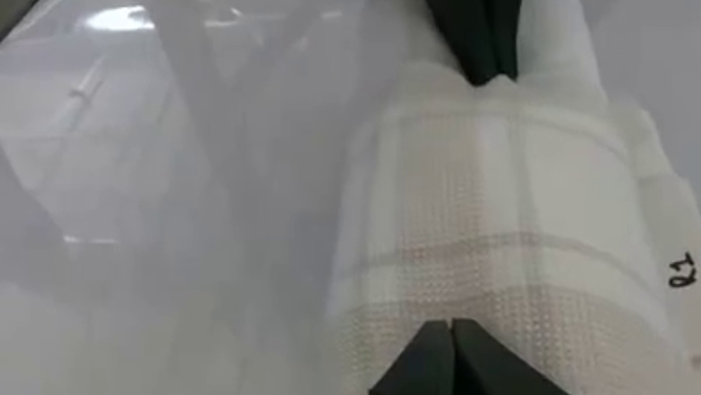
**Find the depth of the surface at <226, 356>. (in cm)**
approximately 16 centimetres

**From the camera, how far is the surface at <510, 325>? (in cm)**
approximately 11 centimetres

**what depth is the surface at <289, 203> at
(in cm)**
approximately 19 centimetres

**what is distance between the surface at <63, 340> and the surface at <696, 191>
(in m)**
approximately 0.19 metres

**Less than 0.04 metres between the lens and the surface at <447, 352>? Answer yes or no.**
no

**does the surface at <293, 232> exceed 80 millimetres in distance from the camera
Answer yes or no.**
yes

